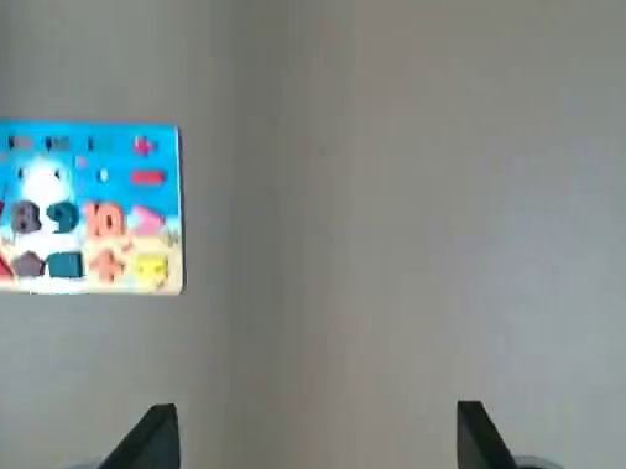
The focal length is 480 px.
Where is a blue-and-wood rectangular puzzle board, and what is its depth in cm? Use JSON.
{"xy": [67, 207], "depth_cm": 50.3}
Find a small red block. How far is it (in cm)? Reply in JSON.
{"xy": [144, 176], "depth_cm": 49.9}
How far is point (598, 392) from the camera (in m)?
0.537
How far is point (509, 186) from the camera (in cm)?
50.1
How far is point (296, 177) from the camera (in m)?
0.503
